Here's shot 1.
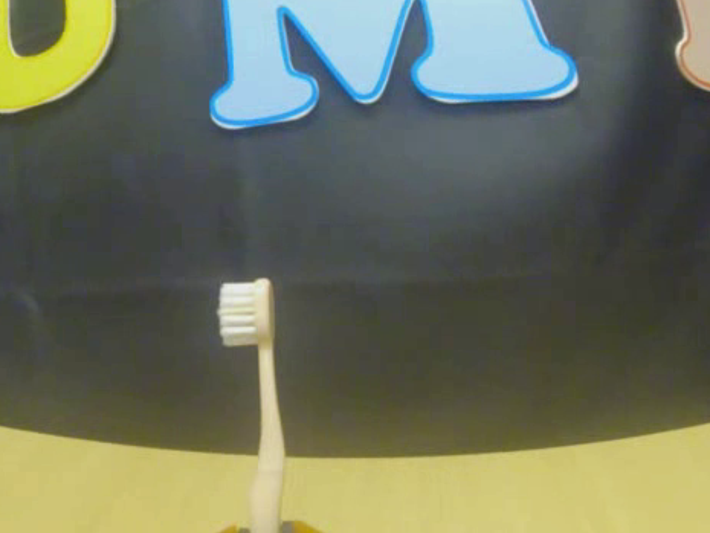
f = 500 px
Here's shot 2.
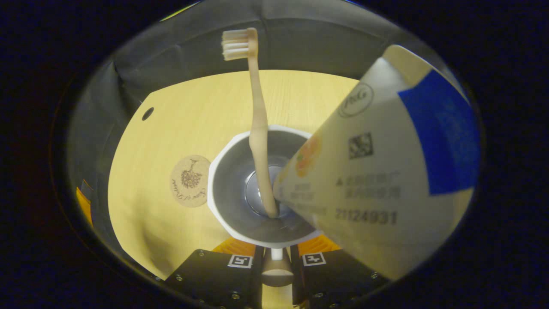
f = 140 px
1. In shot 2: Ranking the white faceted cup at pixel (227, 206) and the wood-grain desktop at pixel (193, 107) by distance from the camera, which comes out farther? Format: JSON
{"estimate": "wood-grain desktop"}
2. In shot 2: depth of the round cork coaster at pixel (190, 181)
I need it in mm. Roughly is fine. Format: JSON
{"estimate_mm": 189}
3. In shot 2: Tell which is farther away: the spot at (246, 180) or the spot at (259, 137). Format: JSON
{"estimate": "spot at (246, 180)"}
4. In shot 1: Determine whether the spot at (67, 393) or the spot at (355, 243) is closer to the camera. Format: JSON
{"estimate": "spot at (355, 243)"}
